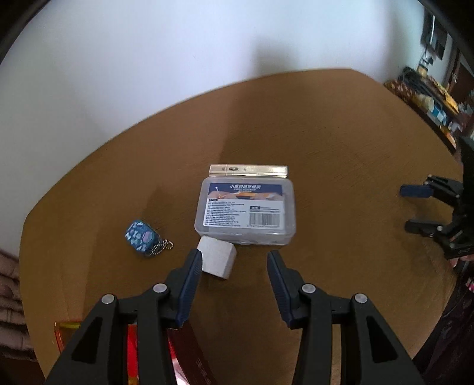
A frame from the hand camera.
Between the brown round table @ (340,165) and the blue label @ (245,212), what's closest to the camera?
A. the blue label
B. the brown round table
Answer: A
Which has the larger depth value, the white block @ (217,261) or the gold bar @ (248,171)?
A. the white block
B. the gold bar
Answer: B
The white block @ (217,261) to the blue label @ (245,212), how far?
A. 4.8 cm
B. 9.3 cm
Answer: A
